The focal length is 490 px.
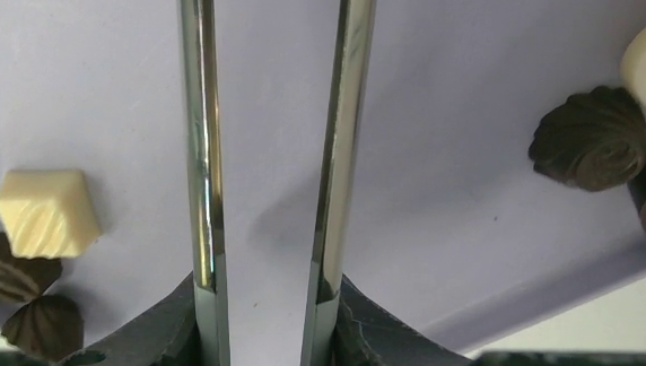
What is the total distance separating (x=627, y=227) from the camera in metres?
0.167

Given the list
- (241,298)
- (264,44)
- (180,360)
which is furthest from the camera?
(241,298)

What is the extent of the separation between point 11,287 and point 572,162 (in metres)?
0.182

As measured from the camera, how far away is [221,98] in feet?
0.468

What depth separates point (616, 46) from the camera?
0.453 feet

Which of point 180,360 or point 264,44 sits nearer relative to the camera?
point 180,360

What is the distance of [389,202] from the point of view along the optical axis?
16.2cm

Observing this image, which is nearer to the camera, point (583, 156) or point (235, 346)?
point (583, 156)

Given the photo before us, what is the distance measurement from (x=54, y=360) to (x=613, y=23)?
20.4 cm

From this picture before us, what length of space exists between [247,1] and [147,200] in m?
0.073

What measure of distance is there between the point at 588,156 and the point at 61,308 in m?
0.179

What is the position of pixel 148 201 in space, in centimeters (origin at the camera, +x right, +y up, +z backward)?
(-5.9, -0.6, -16.0)

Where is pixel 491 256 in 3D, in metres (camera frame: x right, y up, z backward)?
(0.057, -0.026, -0.172)

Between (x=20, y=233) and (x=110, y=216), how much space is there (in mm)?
28

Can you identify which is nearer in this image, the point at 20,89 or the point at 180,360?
the point at 180,360

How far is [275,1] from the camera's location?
0.130 metres

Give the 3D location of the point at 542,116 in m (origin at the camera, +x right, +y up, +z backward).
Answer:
(0.062, 0.019, -0.148)

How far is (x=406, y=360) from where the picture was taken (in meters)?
0.072

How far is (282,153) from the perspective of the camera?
0.152 meters

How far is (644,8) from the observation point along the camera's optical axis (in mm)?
134

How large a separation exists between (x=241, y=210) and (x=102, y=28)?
6.9 cm

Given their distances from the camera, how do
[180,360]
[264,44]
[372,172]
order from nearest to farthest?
[180,360]
[264,44]
[372,172]

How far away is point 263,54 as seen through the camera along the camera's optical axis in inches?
5.38
